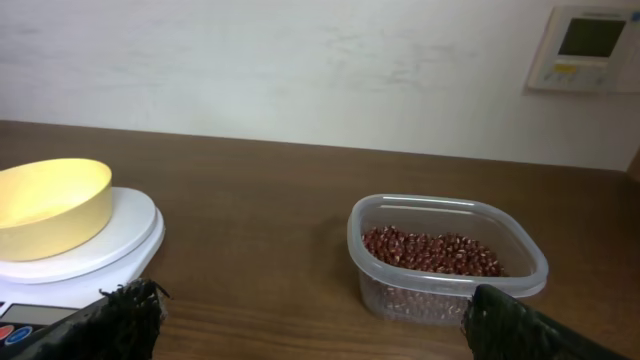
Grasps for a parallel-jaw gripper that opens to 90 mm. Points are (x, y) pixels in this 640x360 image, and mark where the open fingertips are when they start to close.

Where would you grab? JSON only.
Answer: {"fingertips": [[479, 285], [513, 338]]}

